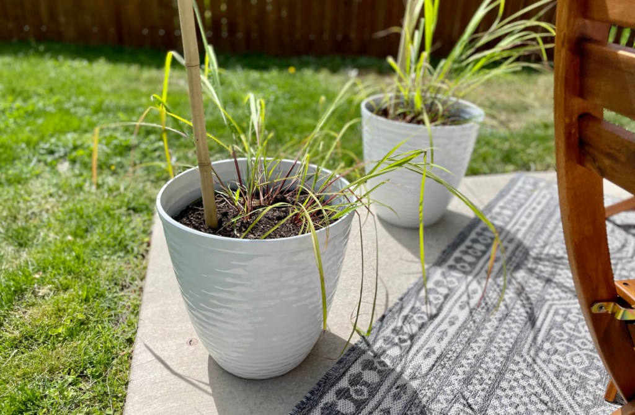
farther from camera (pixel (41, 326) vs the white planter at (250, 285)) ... pixel (41, 326)
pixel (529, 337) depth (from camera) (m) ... 1.75
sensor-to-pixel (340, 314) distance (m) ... 1.77
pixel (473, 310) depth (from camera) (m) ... 1.84
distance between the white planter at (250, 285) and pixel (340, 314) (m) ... 0.46
